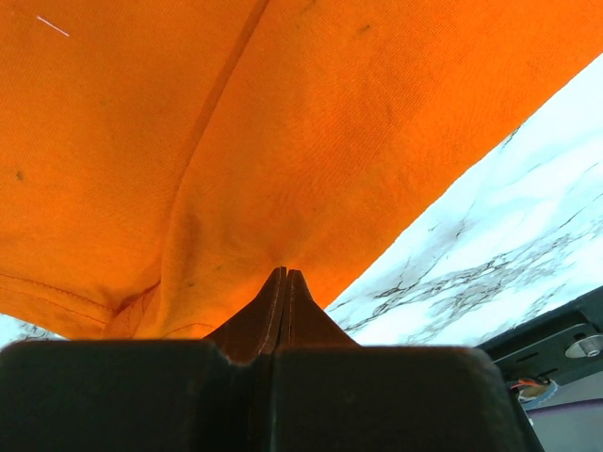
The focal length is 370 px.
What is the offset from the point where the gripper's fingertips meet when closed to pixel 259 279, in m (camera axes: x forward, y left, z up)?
(0.019, 0.014, -0.003)

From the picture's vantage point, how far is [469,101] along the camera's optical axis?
12.7 cm

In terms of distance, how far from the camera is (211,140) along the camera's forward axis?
12.8 centimetres

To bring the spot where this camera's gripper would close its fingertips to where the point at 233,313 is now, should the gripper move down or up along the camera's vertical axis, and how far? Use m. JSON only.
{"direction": "down", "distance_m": 0.022}

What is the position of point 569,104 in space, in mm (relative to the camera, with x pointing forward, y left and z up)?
(133, -97, 46)

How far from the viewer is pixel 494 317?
0.753ft

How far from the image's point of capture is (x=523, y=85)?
125 millimetres

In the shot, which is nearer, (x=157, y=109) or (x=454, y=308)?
(x=157, y=109)

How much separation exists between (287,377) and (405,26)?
112 mm

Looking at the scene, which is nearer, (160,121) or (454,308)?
(160,121)

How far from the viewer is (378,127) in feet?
0.427

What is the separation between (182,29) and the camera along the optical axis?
0.342ft

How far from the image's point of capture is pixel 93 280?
165 mm

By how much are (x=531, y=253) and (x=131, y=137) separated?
19.4 centimetres

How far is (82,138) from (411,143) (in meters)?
0.114

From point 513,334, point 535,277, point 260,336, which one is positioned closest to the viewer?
point 260,336

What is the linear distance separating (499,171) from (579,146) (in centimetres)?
3.2

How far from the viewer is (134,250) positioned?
157 millimetres

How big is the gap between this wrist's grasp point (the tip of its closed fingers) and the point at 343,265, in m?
0.031

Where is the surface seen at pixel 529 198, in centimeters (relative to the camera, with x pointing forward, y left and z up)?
(16.3, -10.1, 1.4)

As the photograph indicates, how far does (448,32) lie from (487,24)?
0.012 meters

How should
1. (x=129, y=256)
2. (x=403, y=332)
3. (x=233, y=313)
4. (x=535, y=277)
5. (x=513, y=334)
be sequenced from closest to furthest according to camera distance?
(x=129, y=256)
(x=233, y=313)
(x=535, y=277)
(x=403, y=332)
(x=513, y=334)

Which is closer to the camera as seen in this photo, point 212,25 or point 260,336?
point 260,336

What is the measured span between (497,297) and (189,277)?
17.2 centimetres

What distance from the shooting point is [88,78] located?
110 mm

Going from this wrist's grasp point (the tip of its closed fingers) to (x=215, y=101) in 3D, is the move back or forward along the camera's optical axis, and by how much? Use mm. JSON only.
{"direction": "back", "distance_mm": 29}

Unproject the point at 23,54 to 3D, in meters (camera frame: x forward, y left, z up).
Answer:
(0.104, 0.080, 0.050)
